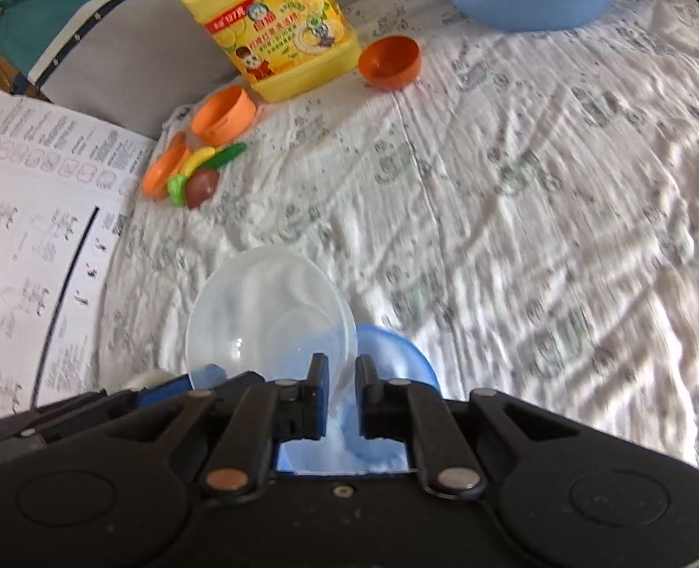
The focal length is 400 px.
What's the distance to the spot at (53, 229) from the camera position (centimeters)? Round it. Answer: The camera is 51 centimeters from the spot at (53, 229).
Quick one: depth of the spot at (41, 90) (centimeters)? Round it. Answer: It's about 56 centimeters away.
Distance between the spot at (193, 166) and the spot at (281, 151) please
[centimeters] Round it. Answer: The distance is about 14 centimeters.
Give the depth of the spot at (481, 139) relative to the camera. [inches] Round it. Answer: About 12 inches from the camera.
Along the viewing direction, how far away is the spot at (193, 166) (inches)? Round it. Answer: Close to 18 inches.
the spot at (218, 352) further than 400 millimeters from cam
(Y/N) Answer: N
